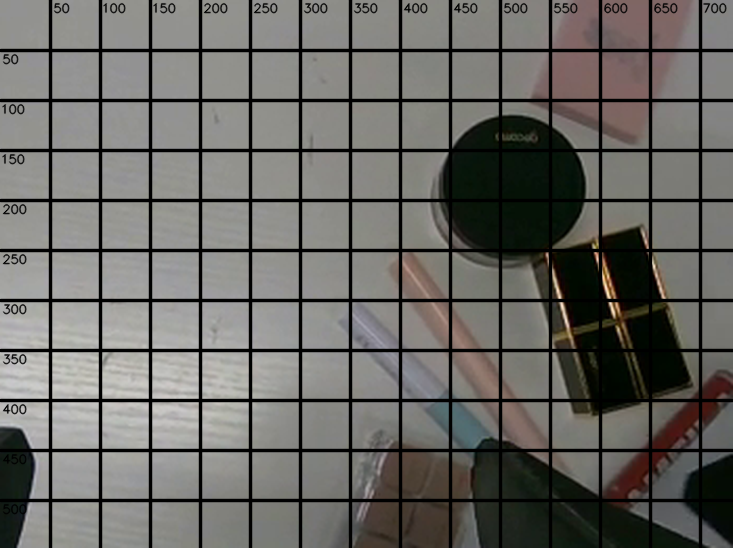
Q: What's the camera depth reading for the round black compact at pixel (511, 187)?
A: 13.9 inches
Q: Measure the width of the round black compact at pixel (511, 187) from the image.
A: 2.4 inches
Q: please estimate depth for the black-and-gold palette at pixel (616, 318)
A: 13.9 inches
